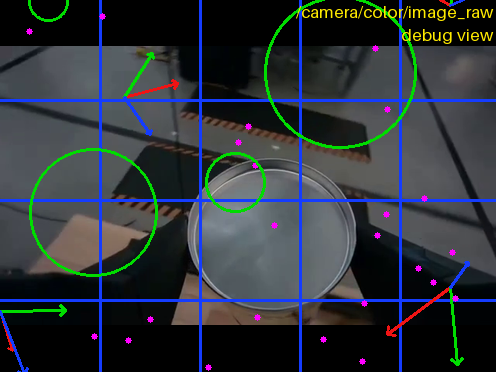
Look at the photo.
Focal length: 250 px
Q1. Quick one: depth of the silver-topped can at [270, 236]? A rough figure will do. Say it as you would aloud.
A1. Ten centimetres

